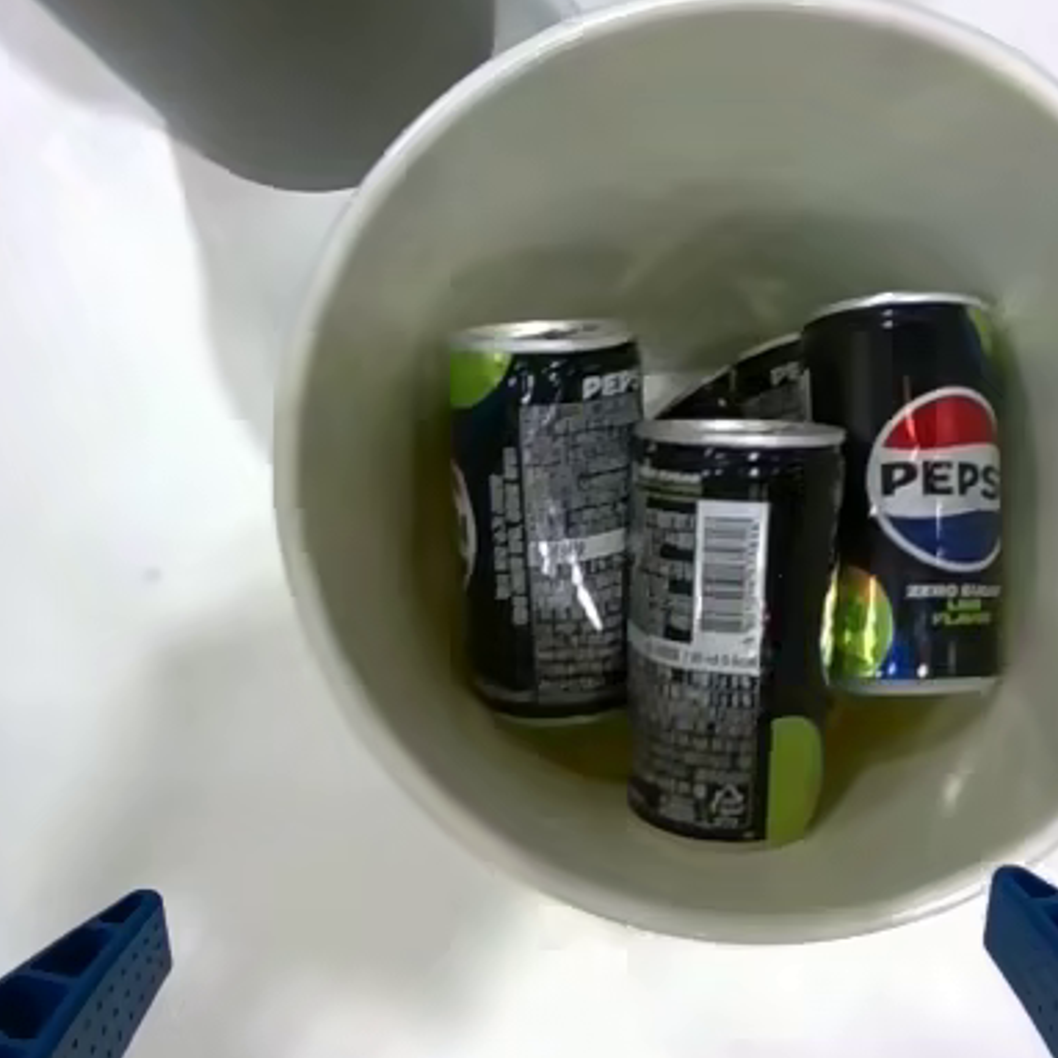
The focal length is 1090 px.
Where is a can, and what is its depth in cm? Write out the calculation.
Position in the image: (733, 551)
Opposite edges: (717, 838), (740, 421)
Apparent size = sqrt((740 - 717)^2 + (838 - 421)^2) = 418 px
Actual size: about 10.1 cm
Distance = focal length * actual size / apparent size = 1090 * 10.1 / 418 = 26.3 cm
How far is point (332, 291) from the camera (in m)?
0.239
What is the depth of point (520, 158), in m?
0.268
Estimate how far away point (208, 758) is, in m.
0.458
